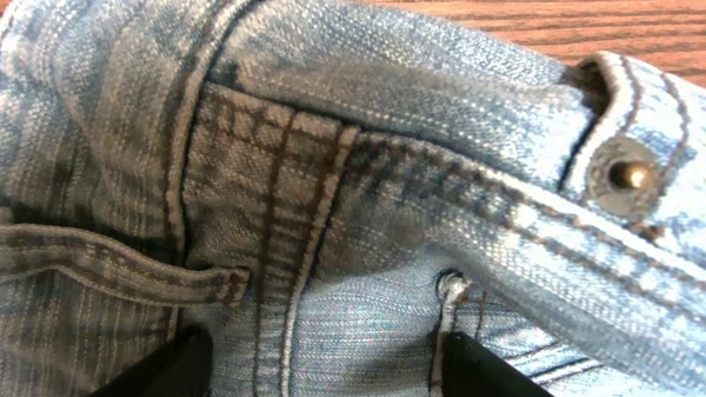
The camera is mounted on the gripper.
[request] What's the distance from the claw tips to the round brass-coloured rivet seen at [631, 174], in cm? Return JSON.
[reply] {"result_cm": 7.4}
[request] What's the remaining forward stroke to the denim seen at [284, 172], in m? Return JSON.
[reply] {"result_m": 0.006}
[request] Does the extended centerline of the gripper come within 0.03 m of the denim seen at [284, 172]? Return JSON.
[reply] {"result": false}
